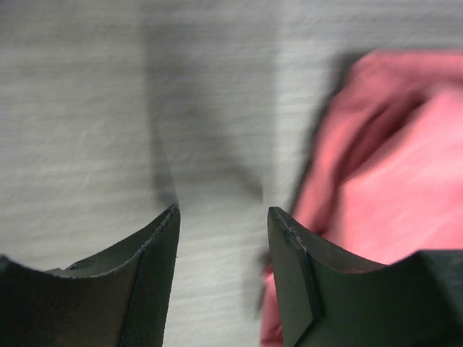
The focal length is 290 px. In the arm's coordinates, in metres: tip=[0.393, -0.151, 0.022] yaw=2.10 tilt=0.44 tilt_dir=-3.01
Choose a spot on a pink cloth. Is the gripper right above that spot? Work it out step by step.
Pink cloth: at (381, 191)
Where the gripper would land: (223, 202)
Offset right in the picture ≈ 0.090 m
Offset up in the picture ≈ 0.003 m
Picture right, in the arm's axes = (cos(yaw), sin(yaw)) = (cos(2.10), sin(2.10)) = (-0.505, 0.863)
Picture up, in the arm's axes = (-sin(yaw), cos(yaw)) = (-0.863, -0.505)
Move = offset right · picture right + offset up · picture up = 0.090 · (-0.505, 0.863) + 0.003 · (-0.863, -0.505) = (-0.048, 0.076) m
Target = tip + move = (0.393, -0.151) + (-0.048, 0.076) = (0.345, -0.075) m
Distance to move = √((-0.048)² + 0.076²) = 0.090 m
Lined up (within 0.02 m)? 0.090 ≥ 0.02, so no
